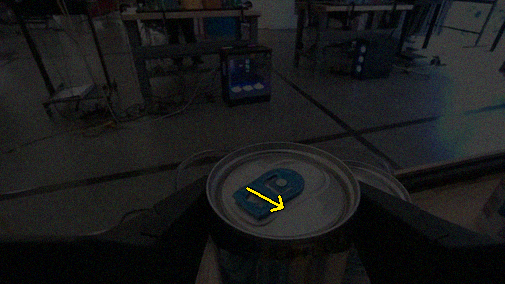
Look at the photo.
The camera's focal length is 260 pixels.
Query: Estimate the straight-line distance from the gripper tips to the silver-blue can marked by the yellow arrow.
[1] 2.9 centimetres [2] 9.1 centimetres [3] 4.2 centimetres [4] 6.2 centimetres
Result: 1
